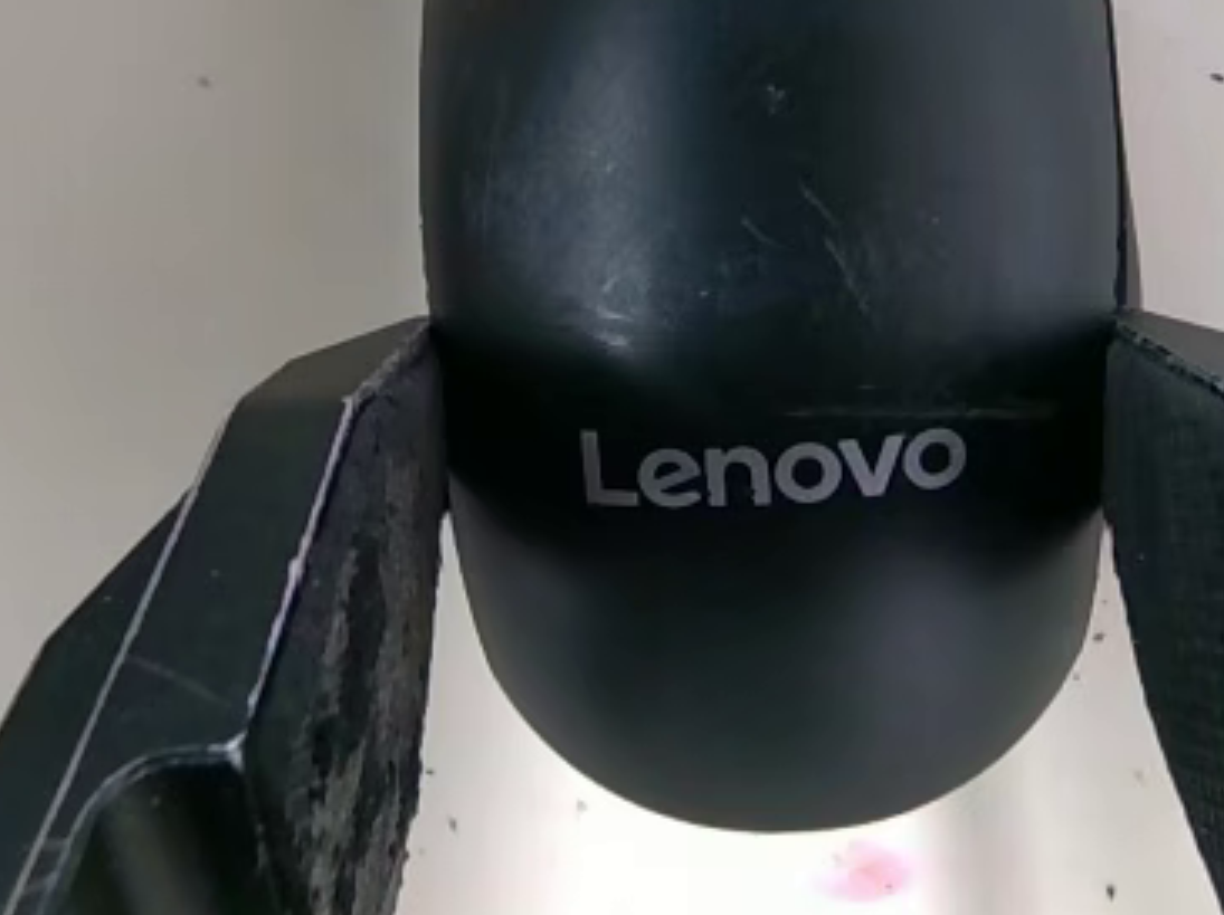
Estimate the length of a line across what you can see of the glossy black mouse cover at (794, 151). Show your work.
Actual size ≈ 5.1 cm
Opposite edges: (424, 178), (1113, 129)
Size in the image = √((1113 - 424)² + (178 - 129)²) = 691 px
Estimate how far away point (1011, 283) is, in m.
0.087
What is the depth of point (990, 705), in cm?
9.2
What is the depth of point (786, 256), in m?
0.086
